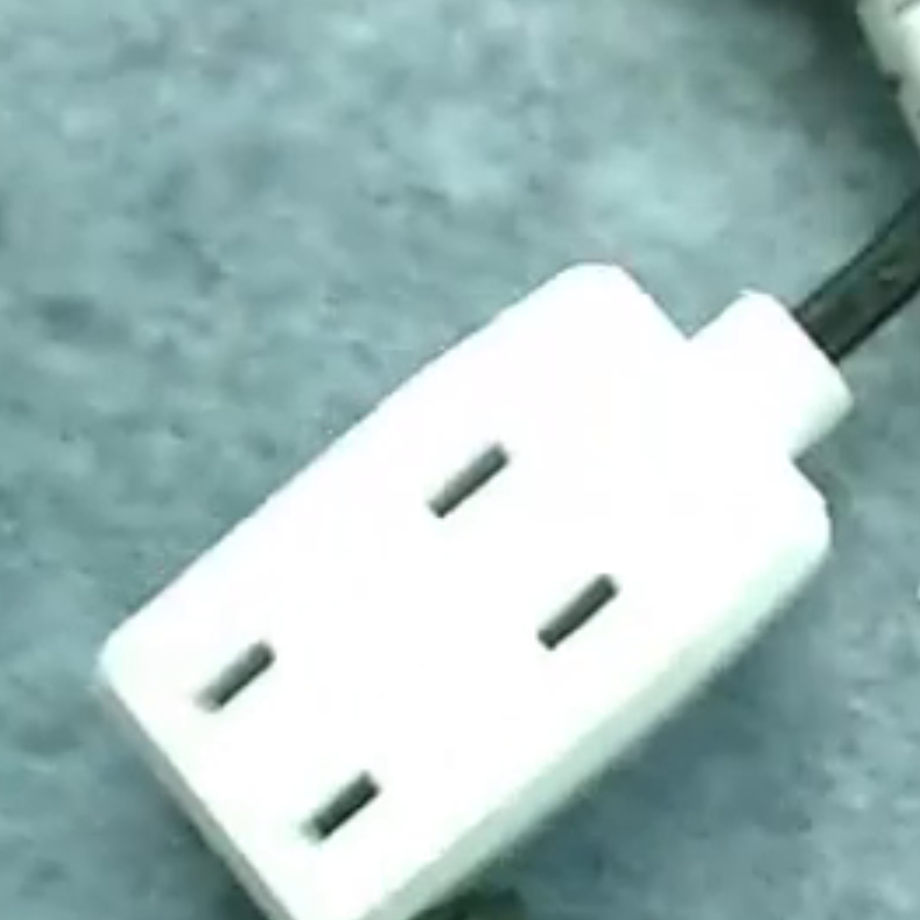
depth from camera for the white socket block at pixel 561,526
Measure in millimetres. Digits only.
107

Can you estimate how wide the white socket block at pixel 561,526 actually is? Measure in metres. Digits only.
0.029

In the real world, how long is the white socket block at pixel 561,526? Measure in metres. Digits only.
0.054

